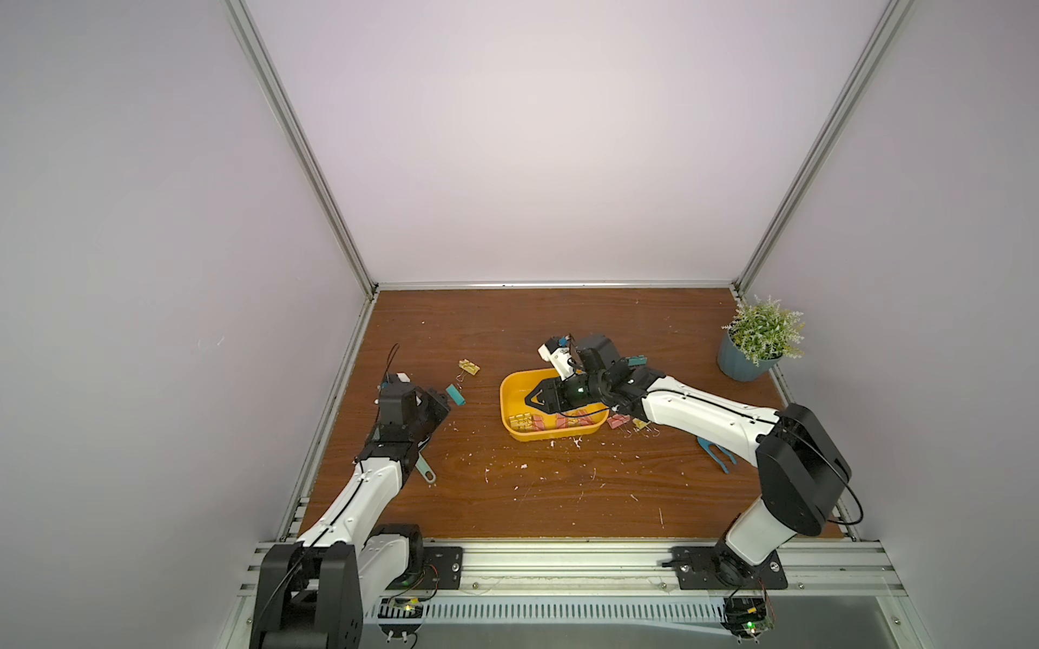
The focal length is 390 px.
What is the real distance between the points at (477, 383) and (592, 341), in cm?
43.8
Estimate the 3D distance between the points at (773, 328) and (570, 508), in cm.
60.7
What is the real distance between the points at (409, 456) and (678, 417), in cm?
42.5
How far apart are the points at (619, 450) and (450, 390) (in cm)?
41.5
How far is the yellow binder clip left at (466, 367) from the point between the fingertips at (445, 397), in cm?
14.5
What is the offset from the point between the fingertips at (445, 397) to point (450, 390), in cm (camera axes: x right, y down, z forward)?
0.7, -1.2, 2.3
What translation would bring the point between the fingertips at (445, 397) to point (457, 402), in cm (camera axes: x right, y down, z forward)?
2.6, 1.4, 1.2
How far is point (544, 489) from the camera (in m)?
0.84
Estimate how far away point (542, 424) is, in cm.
92.9
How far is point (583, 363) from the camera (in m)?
0.69
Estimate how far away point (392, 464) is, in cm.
59.6
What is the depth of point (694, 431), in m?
0.56
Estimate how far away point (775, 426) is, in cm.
47.6
